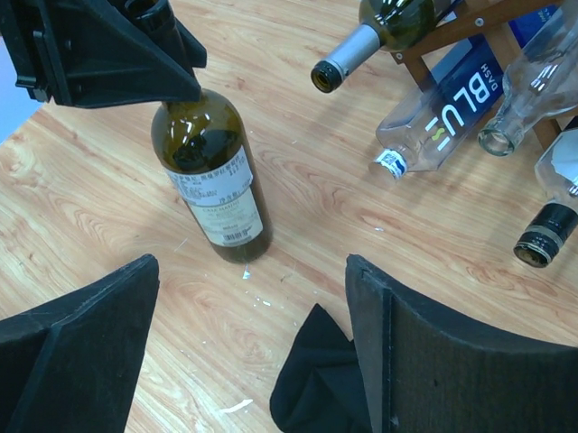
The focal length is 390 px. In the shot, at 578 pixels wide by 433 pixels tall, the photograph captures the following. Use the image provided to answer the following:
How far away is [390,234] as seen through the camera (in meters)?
0.45

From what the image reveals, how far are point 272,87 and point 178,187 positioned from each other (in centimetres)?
31.0

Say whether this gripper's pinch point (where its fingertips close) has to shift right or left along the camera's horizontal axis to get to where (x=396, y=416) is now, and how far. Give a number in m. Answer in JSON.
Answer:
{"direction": "right", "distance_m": 0.040}

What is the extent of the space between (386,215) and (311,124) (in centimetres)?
16.8

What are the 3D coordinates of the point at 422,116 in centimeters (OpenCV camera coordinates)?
(12.9, -9.7, 38.3)

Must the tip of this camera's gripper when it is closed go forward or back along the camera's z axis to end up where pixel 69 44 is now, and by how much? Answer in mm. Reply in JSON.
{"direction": "forward", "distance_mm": 55}

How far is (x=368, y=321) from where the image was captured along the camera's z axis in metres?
0.12

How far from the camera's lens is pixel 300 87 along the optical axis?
0.56 meters

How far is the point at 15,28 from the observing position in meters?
0.19

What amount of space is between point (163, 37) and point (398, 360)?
0.22 m

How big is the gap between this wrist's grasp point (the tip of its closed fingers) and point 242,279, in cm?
30.1

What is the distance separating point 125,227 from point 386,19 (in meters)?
0.39

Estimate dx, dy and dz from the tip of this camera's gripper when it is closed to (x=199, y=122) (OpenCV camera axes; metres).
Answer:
(-0.050, -0.087, 0.127)

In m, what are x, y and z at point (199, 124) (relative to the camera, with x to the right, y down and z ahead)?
(-0.065, -0.067, 0.276)

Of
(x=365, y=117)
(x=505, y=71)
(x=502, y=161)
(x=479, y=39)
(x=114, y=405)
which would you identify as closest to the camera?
(x=114, y=405)

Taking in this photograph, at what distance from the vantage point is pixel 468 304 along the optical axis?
40.0cm

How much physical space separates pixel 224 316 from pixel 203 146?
0.22 m

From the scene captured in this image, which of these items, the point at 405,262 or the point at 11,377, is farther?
the point at 405,262

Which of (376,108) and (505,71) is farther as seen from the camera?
(376,108)

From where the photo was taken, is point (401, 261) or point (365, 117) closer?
point (401, 261)

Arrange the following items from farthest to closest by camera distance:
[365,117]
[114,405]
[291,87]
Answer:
1. [291,87]
2. [365,117]
3. [114,405]

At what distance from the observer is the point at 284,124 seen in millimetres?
538

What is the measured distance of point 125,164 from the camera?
54.2 cm

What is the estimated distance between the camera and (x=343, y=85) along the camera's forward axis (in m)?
0.56

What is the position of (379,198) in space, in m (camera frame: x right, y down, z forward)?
(0.107, -0.021, 0.467)

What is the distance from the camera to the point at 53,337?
7.4cm

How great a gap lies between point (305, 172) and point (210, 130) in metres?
0.23
